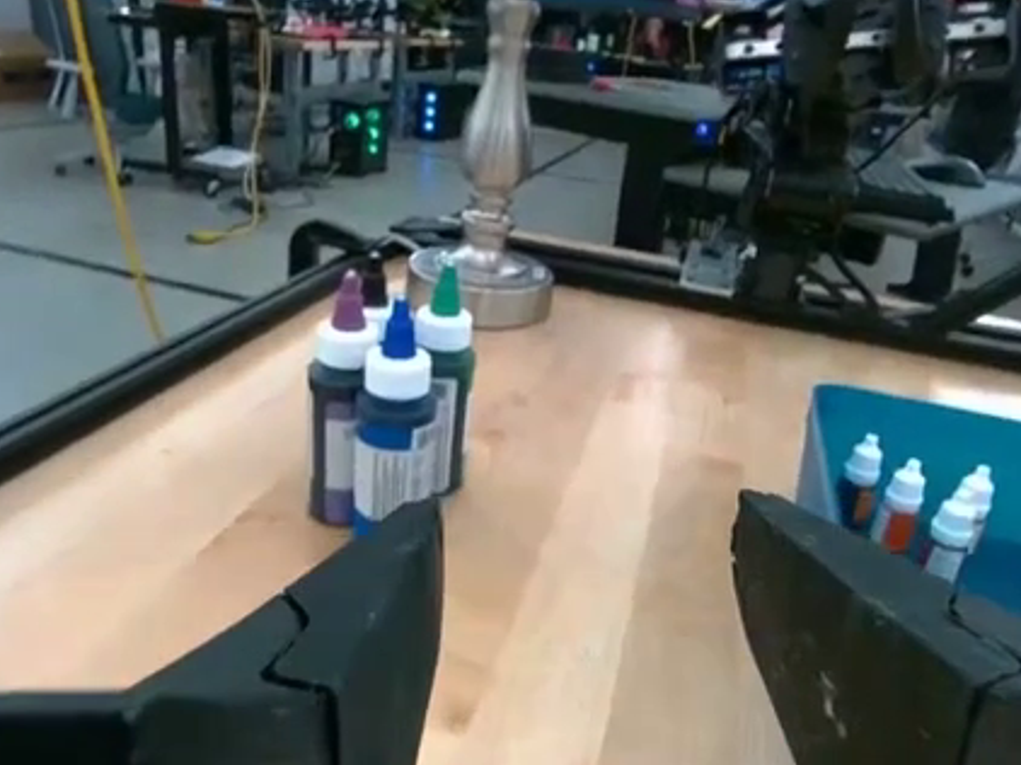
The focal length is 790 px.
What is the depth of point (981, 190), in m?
1.18
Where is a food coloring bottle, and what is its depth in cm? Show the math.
Location: (344, 337)
Opposite edges: (321, 519), (351, 271)
Apparent size = √((351 − 321)² + (519 − 271)²) = 250 px
Real size ≈ 11.6 cm
Depth = focal length × real size ÷ apparent size = 790 × 11.6 ÷ 250 = 36.7 cm
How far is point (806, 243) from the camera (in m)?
0.70
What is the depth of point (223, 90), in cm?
365.9
